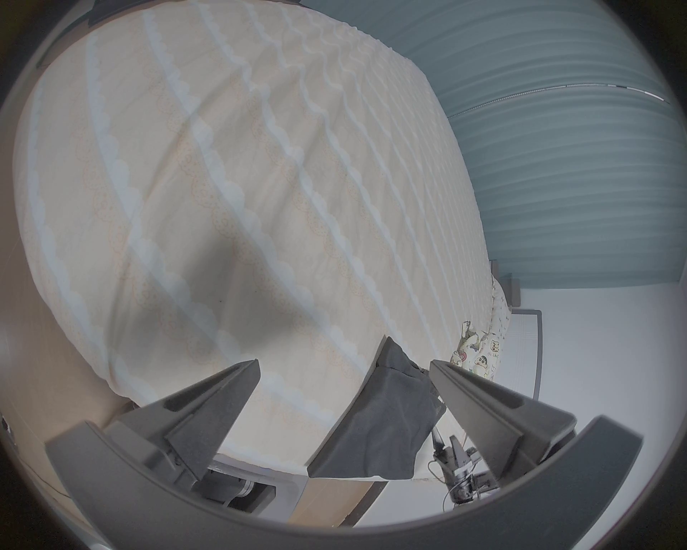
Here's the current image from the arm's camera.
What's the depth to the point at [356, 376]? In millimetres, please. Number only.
207
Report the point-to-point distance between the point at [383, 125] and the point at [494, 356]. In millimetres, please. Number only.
732
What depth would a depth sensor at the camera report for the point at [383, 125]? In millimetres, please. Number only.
266
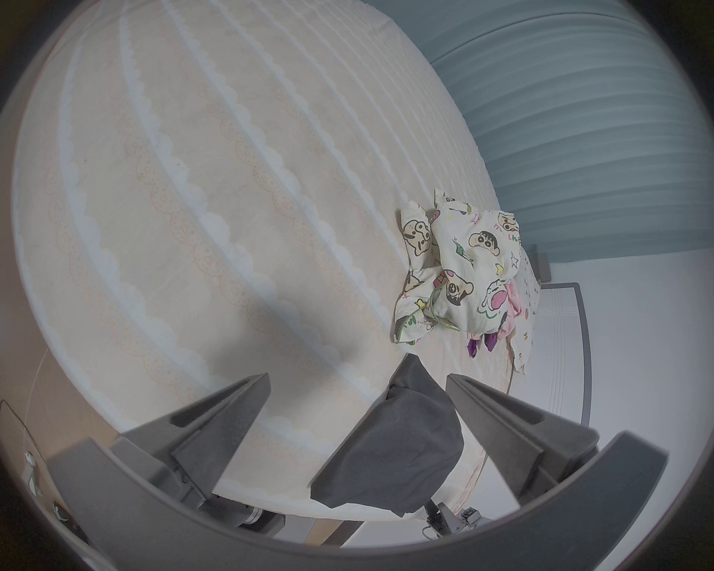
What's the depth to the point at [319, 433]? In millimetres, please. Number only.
154
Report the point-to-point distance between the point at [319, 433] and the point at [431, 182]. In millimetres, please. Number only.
414
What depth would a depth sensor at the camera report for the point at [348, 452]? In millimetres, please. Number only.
156
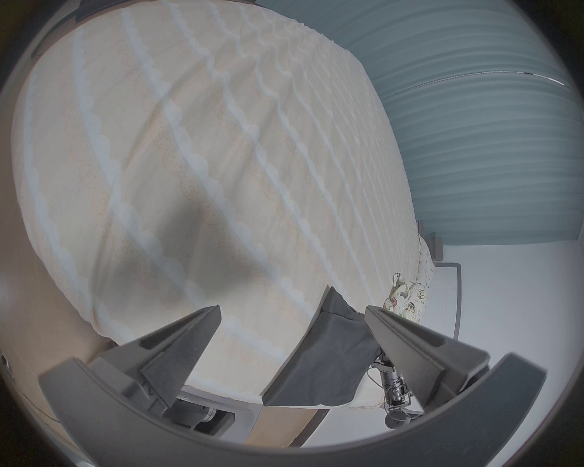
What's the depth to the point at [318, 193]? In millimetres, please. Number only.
232
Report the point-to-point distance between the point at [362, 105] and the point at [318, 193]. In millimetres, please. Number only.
490
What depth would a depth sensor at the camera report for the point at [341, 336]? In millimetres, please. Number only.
245
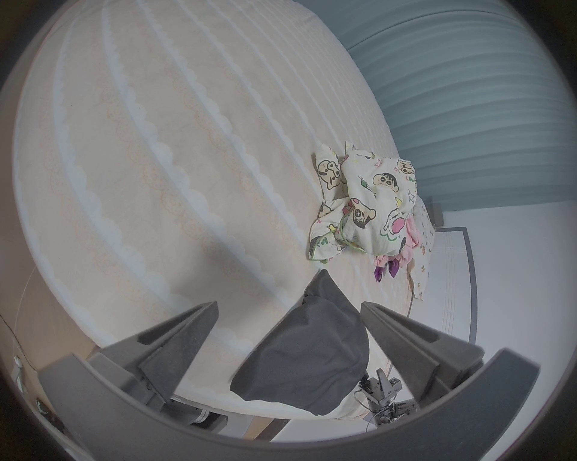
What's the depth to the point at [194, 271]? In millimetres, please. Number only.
125
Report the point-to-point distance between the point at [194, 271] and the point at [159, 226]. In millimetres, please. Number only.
50
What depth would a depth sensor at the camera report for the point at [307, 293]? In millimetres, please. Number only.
208
